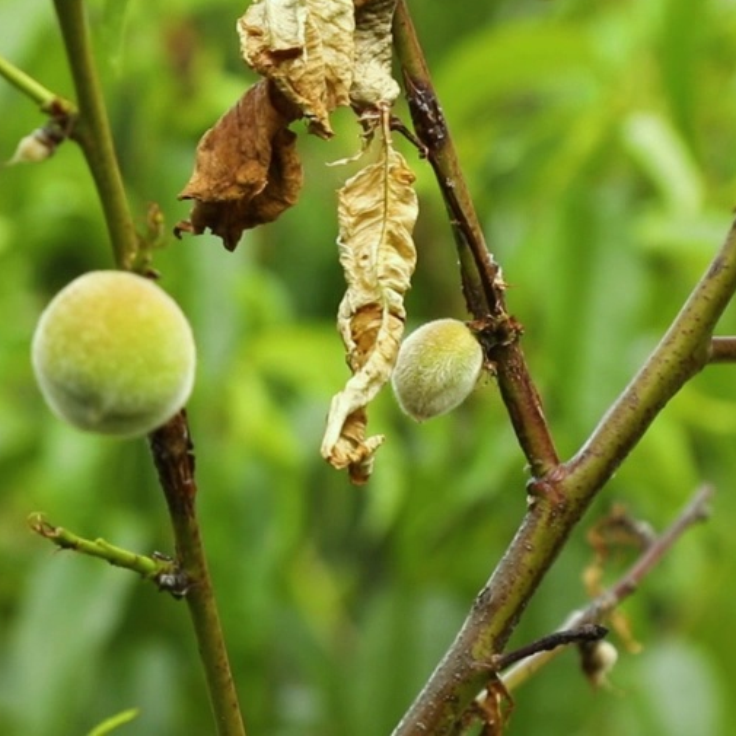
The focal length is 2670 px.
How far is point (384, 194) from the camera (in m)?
0.452
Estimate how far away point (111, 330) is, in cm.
47.1
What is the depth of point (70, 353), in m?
0.471
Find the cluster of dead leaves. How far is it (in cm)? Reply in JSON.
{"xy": [311, 83], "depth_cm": 44.4}
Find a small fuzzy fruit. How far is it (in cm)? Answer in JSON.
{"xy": [112, 354], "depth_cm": 46.6}
